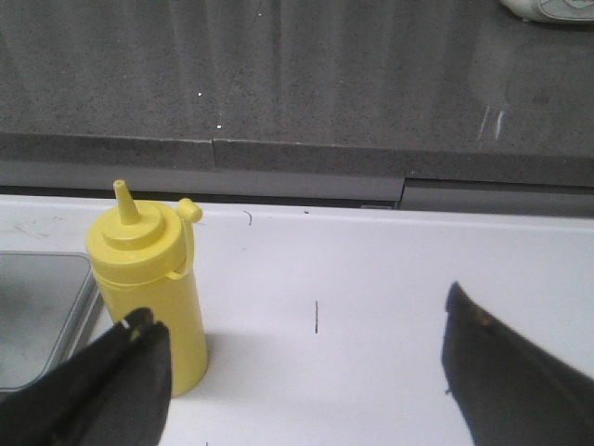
1. Compared with the jaws, is the bottle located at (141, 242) on the left or the right?
left
